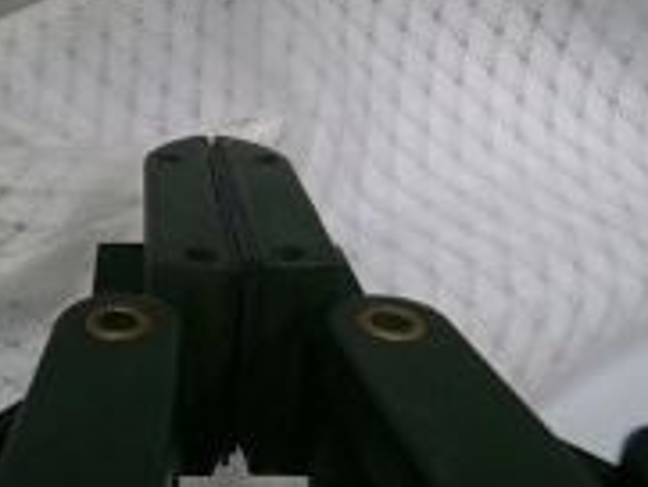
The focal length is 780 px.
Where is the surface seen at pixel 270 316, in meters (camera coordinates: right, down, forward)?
(-0.006, 0.007, 0.078)

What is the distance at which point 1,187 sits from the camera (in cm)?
11.4

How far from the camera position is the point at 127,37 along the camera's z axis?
0.12 metres

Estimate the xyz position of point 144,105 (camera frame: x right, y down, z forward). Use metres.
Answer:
(-0.029, -0.023, 0.124)

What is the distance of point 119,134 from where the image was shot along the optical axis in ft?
0.40

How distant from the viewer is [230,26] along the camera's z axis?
0.423ft

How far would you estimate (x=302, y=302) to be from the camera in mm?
78

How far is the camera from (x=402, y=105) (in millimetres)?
139

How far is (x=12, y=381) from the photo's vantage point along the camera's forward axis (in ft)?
0.36

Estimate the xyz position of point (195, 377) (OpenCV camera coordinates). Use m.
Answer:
(-0.013, 0.014, 0.080)

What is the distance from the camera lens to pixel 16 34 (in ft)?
0.39

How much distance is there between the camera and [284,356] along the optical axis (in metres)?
0.08
